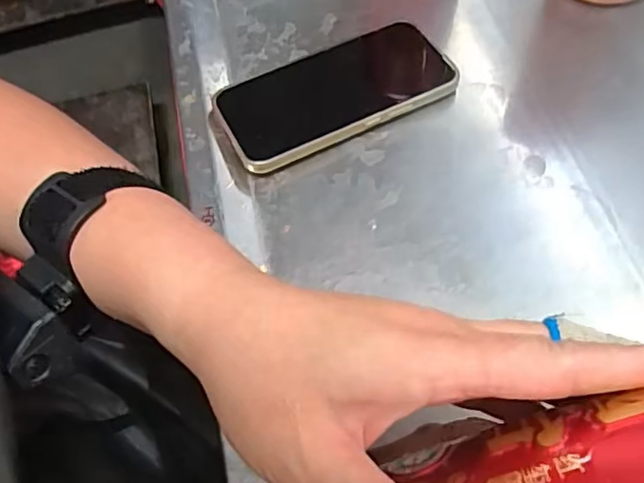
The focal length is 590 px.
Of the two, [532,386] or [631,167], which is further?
[631,167]

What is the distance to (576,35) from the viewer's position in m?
0.426

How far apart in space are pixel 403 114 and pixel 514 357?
24.5 centimetres

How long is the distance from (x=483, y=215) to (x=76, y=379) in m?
0.260

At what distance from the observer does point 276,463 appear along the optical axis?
0.177 m

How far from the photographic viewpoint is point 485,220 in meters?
0.352

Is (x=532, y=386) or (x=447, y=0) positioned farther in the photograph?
(x=447, y=0)

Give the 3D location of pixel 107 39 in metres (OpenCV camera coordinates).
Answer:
(-0.493, -0.466, 1.364)

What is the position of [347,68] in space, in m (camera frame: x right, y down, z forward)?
(0.018, -0.119, 0.409)

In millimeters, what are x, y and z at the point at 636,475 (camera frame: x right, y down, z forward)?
(92, 68, 173)

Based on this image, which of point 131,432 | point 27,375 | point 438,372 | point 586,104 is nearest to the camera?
point 438,372

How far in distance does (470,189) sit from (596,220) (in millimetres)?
74

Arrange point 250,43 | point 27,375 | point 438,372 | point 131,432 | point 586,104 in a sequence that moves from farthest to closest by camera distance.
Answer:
point 250,43
point 586,104
point 131,432
point 27,375
point 438,372

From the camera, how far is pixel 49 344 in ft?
0.810

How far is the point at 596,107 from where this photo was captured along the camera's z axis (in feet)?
1.289

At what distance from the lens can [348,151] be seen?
0.388 metres

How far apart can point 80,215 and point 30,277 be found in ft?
0.138

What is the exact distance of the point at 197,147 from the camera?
38.7 centimetres

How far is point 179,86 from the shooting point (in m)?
0.415

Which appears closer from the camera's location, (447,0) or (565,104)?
(565,104)

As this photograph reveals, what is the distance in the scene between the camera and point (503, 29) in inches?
17.30

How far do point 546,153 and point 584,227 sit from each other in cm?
5.6

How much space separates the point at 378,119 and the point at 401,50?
0.194 feet
